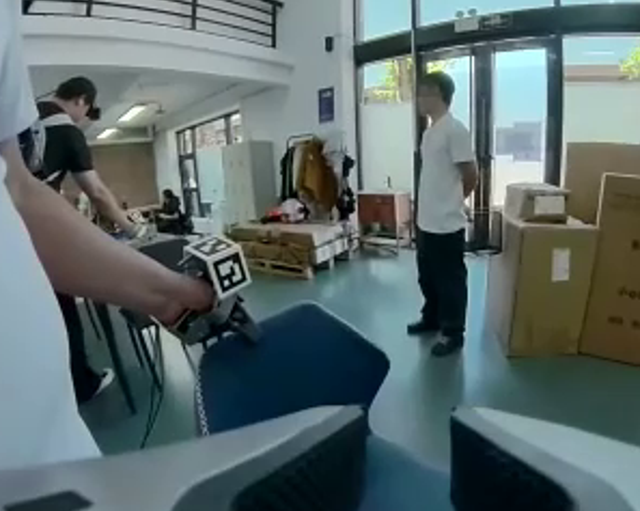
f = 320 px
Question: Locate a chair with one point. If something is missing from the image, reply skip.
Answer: x=274, y=356

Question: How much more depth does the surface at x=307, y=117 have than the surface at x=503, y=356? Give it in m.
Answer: 2.998

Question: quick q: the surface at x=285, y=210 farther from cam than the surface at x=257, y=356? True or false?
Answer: true

